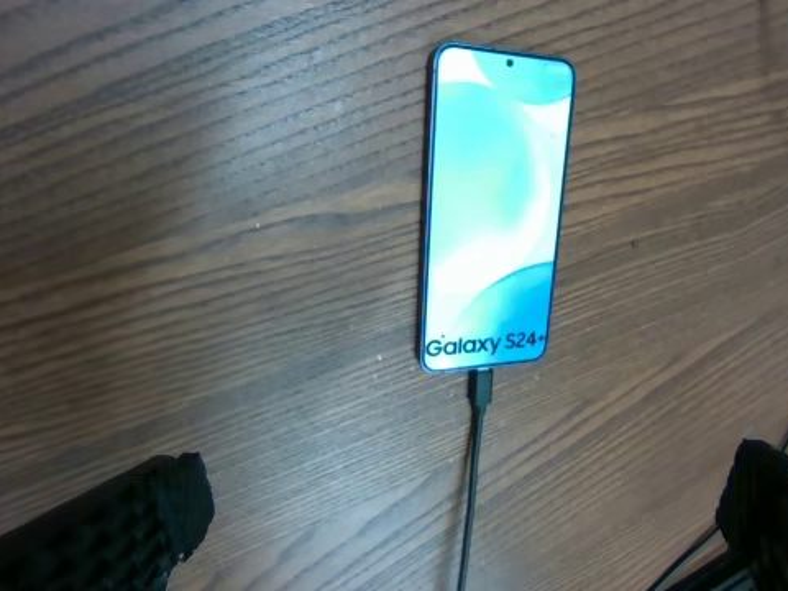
camera range to the phone ... 0.25 meters
the phone end-to-end length ... 0.16 meters
